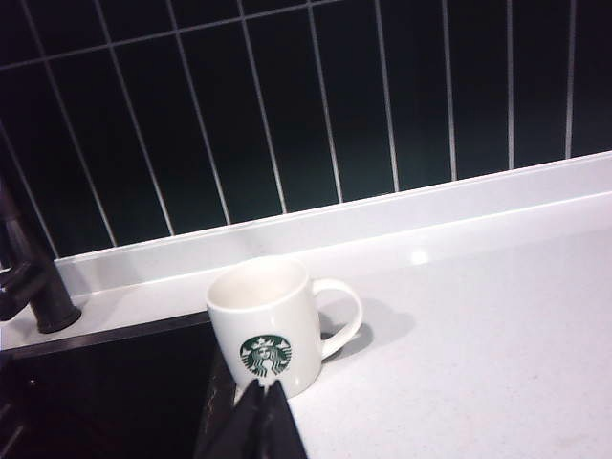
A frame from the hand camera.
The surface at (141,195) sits 22.3 inches from the camera.
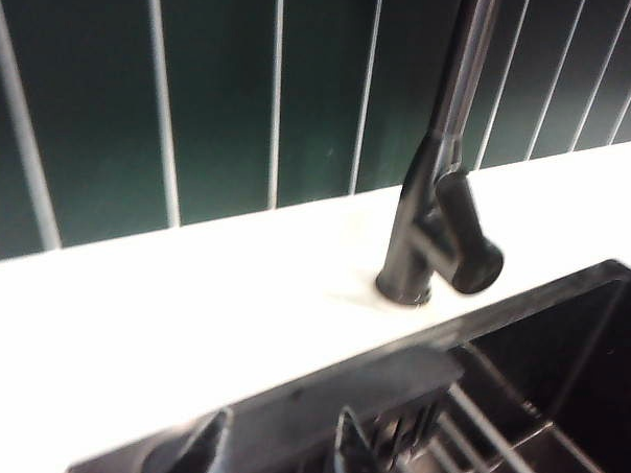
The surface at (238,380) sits 12.3 inches from the camera.
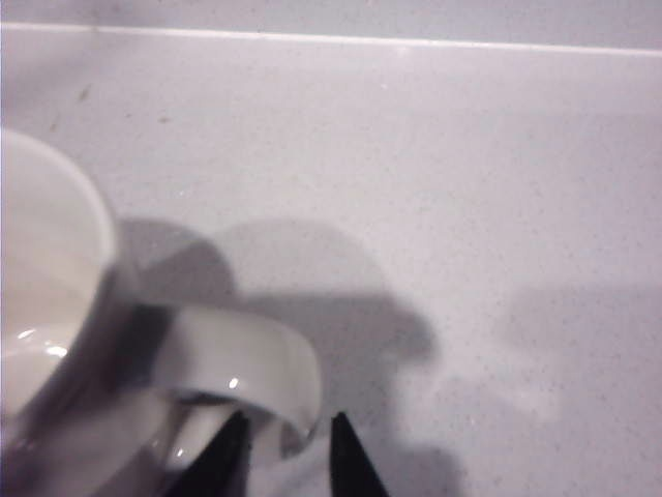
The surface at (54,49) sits 10.7 inches from the camera.
